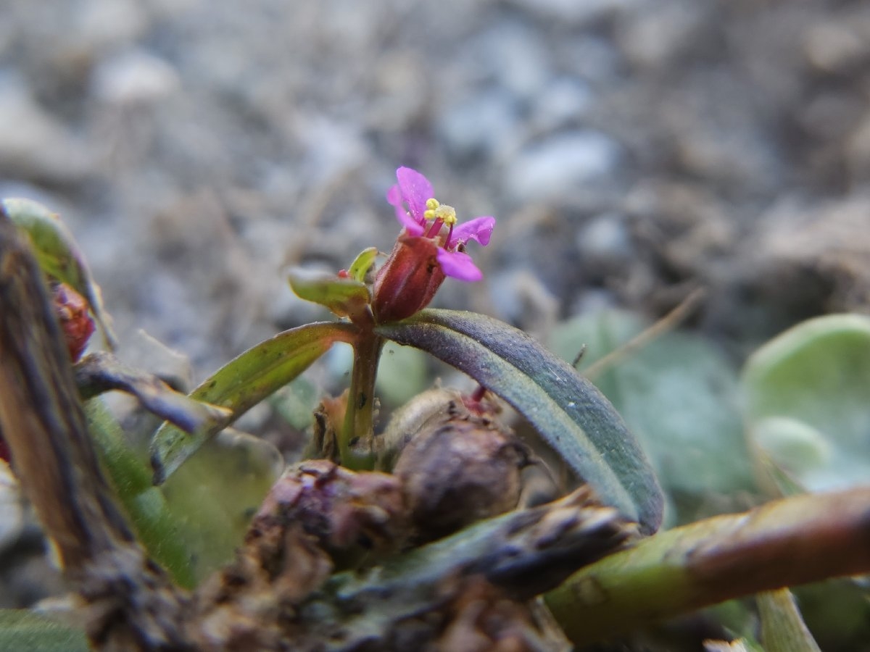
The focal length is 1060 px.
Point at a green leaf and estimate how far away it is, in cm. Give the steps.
Location: (543, 403)
Endpoints: (428, 309), (660, 497)
Span in the image = √((660 - 428)² + (497 - 309)²) = 299 px
Actual span ≈ 1.0 cm
Distance from the camera = focal length · actual span / span in the image = 1060 · 1.0 / 299 = 3.5 cm
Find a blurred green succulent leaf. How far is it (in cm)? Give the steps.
Location: (669, 399)
Endpoints: (589, 316), (751, 487)
Span in the image = √((751 - 589)² + (487 - 316)²) = 236 px
Actual span ≈ 1.3 cm
Distance from the camera = focal length · actual span / span in the image = 1060 · 1.3 / 236 = 5.8 cm
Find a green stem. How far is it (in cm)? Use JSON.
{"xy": [361, 405], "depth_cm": 3.8}
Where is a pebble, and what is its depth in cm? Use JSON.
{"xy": [561, 165], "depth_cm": 7.4}
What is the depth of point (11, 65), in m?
0.078
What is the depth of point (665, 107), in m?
0.082
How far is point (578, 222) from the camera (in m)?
0.069
